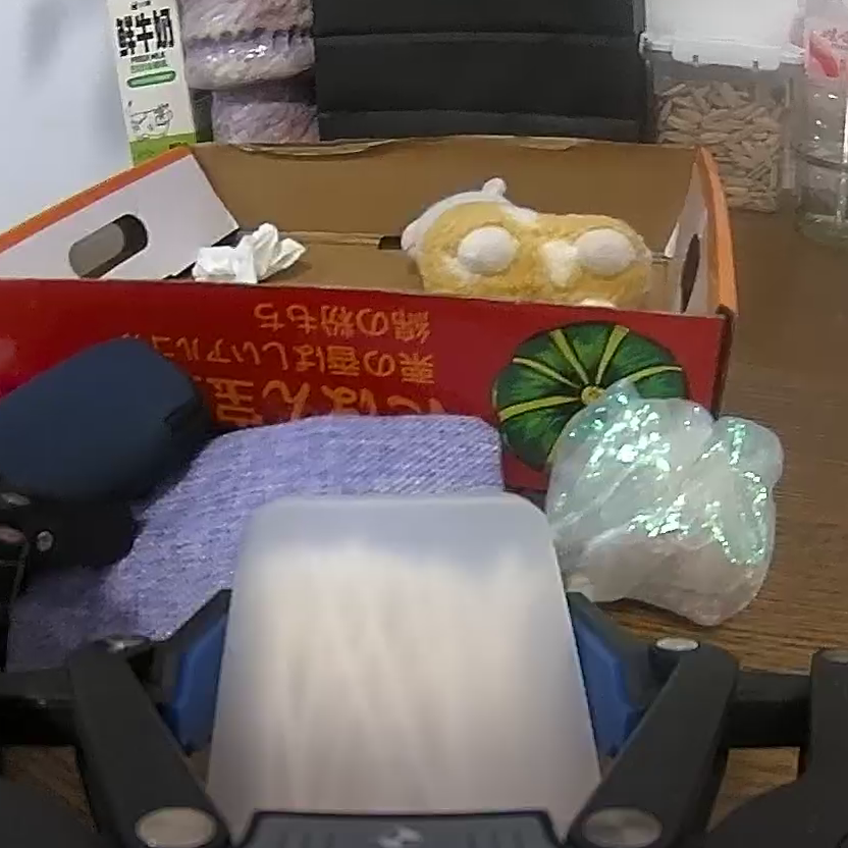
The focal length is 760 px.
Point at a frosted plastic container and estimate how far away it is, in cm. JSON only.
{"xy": [398, 669], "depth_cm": 10.7}
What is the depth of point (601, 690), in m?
0.102
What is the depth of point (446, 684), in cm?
10.5
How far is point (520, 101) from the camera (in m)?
0.519
